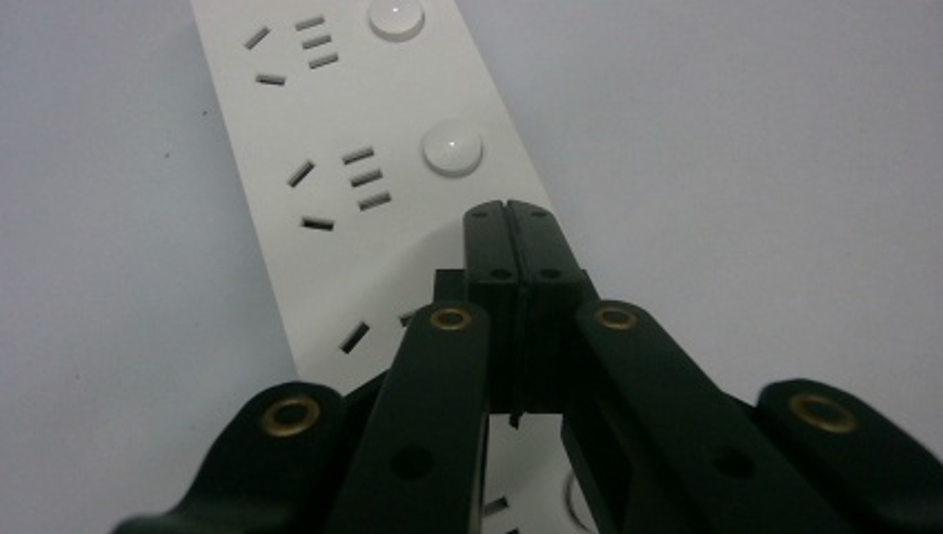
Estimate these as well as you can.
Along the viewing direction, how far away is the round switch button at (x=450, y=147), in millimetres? around 117 mm
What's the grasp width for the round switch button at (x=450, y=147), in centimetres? around 1.5 cm
